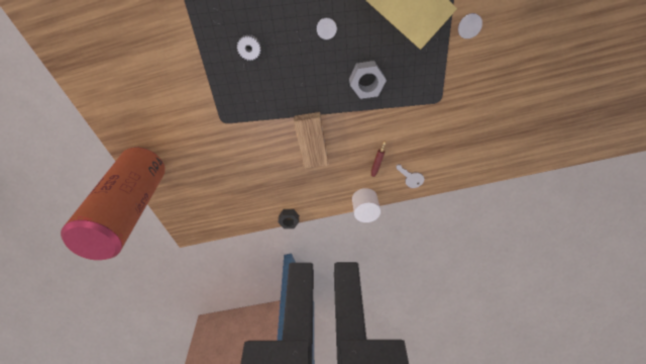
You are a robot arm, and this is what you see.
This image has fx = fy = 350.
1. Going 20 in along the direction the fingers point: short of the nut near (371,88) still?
No
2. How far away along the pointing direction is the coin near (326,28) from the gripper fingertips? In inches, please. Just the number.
10.8
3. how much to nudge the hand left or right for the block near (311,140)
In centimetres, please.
left by 1.2
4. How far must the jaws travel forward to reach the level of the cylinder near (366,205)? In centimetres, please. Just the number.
24.9
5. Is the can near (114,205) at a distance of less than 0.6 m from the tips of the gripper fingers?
Yes
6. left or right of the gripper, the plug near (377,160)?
right
